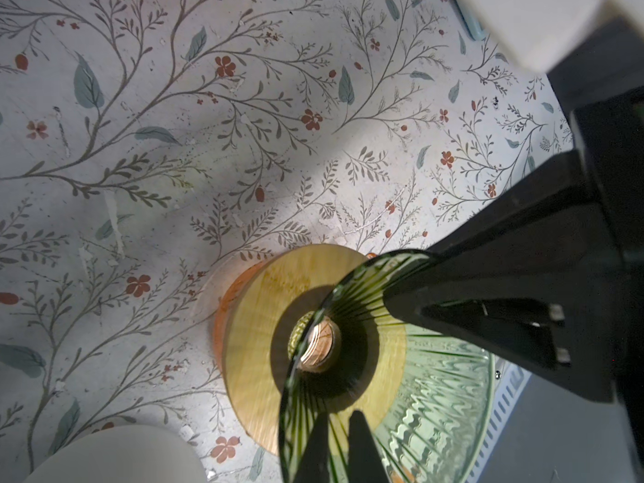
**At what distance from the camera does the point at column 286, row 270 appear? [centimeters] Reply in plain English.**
The point at column 286, row 270 appears at a camera distance of 14.7 cm.

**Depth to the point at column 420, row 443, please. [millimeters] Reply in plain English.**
The camera sees the point at column 420, row 443 at a depth of 133 mm.

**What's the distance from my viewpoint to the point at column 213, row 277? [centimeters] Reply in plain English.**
The point at column 213, row 277 lies at roughly 22.8 cm from the camera.

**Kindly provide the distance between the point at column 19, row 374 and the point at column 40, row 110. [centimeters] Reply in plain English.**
The Euclidean distance from the point at column 19, row 374 to the point at column 40, row 110 measures 14.4 cm.

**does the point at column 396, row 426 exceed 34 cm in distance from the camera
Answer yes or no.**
no

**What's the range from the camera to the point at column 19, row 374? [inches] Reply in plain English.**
The point at column 19, row 374 sits 7.1 in from the camera.

